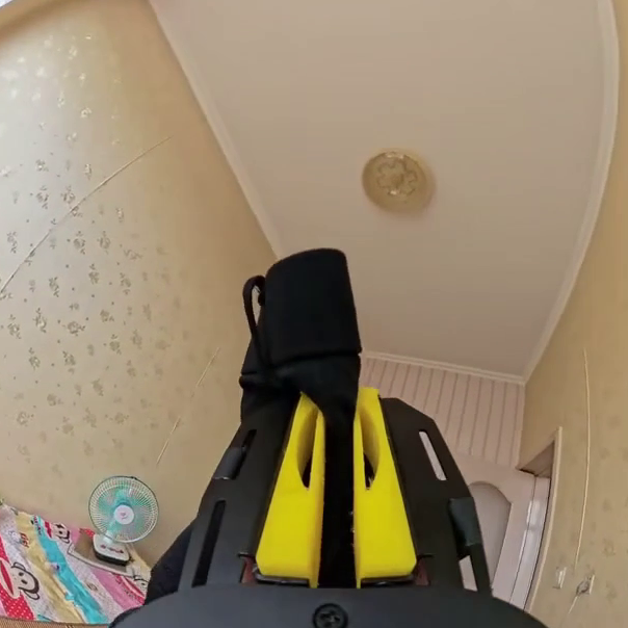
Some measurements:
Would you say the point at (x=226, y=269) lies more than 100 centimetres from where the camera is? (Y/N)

Y

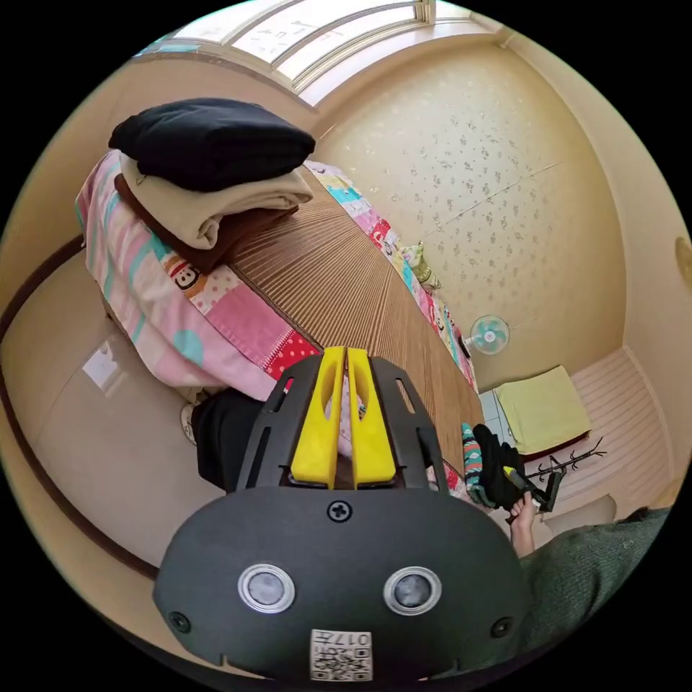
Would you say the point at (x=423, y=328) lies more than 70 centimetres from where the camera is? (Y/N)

Y

